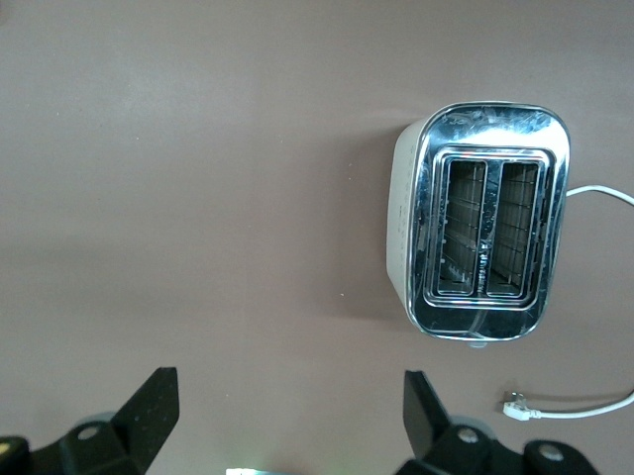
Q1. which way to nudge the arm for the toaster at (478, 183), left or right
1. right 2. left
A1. 1

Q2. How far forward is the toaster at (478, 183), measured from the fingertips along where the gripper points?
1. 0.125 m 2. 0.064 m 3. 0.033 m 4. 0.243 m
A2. 4

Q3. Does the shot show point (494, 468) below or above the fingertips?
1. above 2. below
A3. 2

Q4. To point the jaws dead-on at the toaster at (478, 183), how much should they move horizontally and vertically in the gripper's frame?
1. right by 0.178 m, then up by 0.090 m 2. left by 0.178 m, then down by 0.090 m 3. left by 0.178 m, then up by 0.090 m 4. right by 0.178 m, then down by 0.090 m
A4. 1

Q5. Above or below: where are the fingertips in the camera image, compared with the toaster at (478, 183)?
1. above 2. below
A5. 2

